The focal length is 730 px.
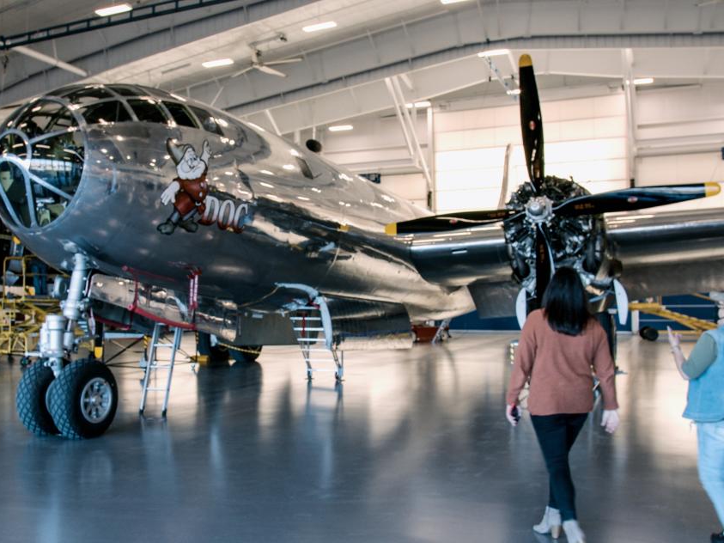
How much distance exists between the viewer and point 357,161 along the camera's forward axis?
3757 cm

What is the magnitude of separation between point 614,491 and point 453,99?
31.7 m

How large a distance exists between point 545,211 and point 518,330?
1143 inches

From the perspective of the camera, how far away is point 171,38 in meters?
20.5

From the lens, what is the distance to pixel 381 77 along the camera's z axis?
1010 inches

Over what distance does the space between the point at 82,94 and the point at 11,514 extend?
4.45 meters

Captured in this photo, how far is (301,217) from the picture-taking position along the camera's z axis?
31.1ft

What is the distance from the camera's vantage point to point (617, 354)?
68.7 feet

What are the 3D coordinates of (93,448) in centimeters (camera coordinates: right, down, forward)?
(-272, 180, 720)

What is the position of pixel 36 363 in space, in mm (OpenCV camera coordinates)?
(-3721, 1057, 8092)

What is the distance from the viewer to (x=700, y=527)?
15.8 feet

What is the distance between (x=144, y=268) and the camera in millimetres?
8128

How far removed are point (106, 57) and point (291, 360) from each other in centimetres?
1093

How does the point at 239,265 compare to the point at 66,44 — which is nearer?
the point at 239,265

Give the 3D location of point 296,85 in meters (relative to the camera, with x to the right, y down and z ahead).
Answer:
(-2.40, -6.81, 26.64)

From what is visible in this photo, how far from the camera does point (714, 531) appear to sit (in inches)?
186

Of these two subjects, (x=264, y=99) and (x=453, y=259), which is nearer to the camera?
(x=453, y=259)

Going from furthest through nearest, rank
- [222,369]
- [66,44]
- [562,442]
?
[66,44], [222,369], [562,442]

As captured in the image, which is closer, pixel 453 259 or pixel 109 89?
pixel 109 89

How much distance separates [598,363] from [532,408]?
462 mm

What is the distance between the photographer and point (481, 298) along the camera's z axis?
13945 millimetres

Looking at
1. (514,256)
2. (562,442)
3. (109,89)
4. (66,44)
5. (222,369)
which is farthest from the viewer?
(66,44)

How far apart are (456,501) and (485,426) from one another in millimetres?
3575
